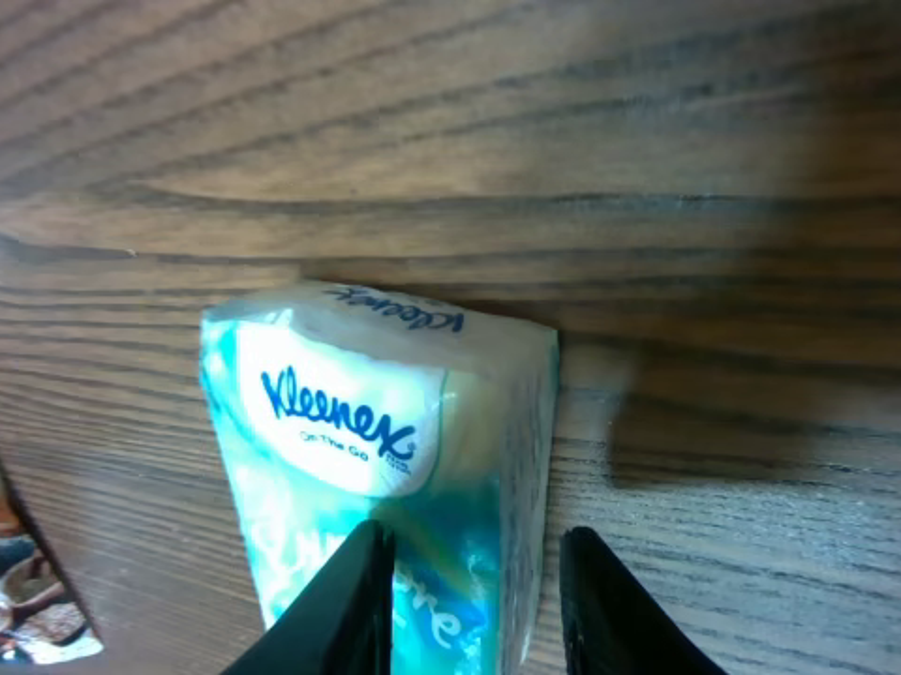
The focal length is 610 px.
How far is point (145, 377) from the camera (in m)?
0.147
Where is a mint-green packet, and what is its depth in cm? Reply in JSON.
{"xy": [380, 390], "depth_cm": 8.5}
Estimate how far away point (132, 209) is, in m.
0.126
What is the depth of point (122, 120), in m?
0.118
